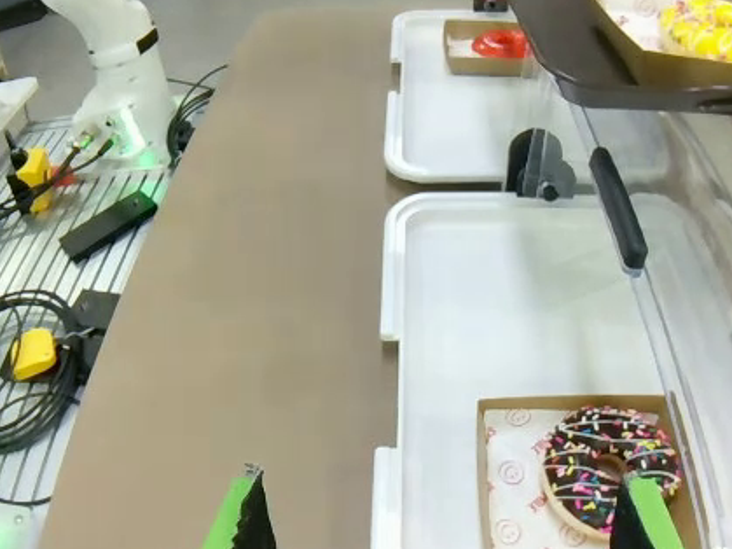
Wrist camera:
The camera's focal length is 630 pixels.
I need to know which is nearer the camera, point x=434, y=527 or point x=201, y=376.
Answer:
Point x=434, y=527, it seems.
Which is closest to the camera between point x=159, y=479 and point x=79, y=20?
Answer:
Point x=159, y=479, it seems.
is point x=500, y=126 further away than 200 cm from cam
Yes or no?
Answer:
no
